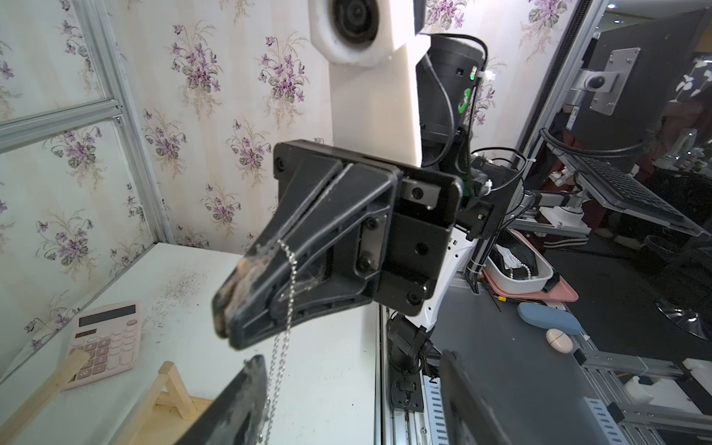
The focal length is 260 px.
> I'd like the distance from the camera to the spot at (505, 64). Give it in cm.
58.1 cm
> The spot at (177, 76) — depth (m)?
0.648 m
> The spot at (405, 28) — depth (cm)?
9.6 cm
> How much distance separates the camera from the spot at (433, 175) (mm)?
130 mm
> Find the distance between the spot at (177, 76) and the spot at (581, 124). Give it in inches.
39.5 in
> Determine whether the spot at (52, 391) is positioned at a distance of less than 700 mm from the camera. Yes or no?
yes
